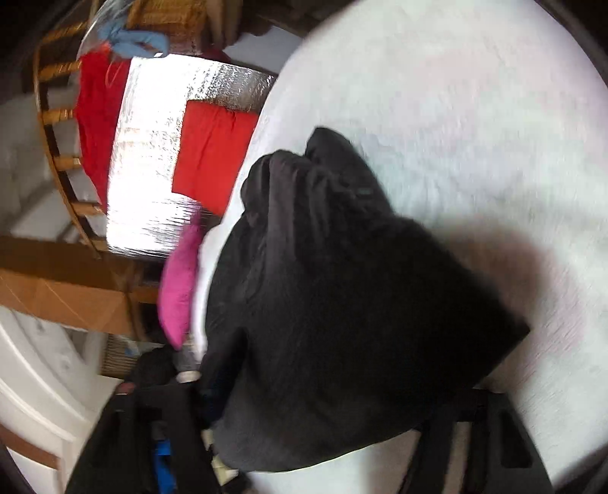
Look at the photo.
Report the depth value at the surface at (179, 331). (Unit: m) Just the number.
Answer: 0.764
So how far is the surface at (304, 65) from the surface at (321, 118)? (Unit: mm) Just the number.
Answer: 190
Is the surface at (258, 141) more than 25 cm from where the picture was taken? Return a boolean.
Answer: True
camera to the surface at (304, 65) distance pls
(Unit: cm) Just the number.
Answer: 27.3
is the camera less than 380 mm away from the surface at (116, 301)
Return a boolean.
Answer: False
